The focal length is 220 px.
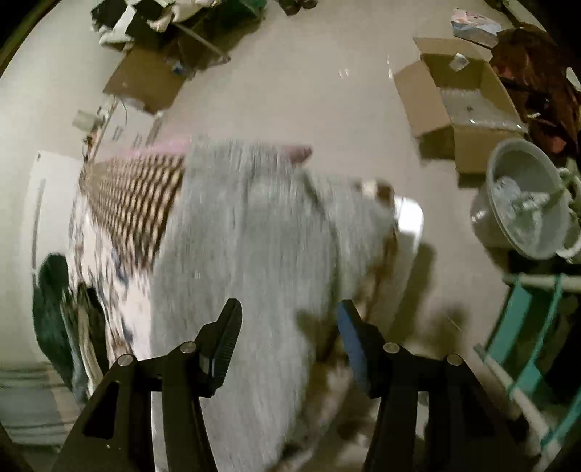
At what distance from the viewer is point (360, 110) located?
641mm

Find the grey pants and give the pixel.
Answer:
(254,254)

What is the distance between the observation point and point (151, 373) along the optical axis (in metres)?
0.062

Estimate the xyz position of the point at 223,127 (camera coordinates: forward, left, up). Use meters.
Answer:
(0.947, 0.315, 0.573)

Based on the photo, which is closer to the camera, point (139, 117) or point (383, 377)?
point (383, 377)

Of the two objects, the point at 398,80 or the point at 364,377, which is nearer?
the point at 364,377

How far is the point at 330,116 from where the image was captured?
2.274ft

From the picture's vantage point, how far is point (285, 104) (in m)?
0.792

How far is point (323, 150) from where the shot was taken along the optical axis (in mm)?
694

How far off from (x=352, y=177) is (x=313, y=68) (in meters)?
0.586

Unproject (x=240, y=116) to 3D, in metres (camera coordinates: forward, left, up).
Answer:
(0.904, 0.224, 0.602)

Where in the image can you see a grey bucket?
(527, 211)

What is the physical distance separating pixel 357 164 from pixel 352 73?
1.409ft

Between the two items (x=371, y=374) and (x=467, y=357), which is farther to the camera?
(x=467, y=357)

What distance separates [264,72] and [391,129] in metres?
0.752

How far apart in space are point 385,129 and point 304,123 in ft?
0.985

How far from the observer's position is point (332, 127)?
0.685 meters

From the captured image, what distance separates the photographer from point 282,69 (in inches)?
32.94

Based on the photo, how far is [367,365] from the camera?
0.226 feet

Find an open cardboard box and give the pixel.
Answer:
(458,102)
